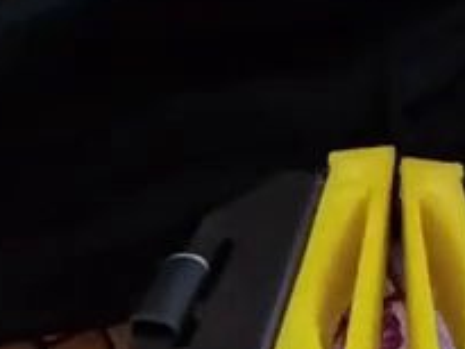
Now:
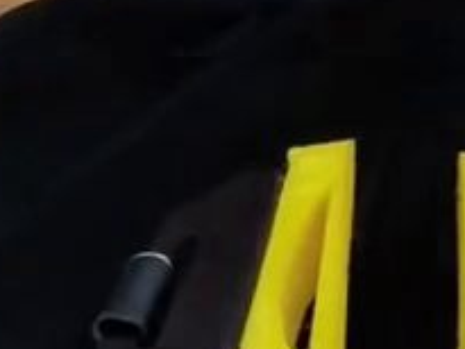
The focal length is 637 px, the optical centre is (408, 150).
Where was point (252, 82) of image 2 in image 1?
out of view
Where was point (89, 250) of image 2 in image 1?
[397, 126]
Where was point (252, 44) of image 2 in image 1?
out of view
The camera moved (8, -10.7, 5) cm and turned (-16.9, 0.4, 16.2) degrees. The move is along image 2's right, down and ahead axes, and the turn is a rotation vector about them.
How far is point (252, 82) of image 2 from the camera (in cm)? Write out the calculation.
In image 1: out of view, so can't triangulate
Estimated depth ≈ 19.2 cm
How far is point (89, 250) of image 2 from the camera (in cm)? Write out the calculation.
In image 1: (397, 126)
Lens distortion: too large to triangulate
Estimated depth ≈ 18.1 cm
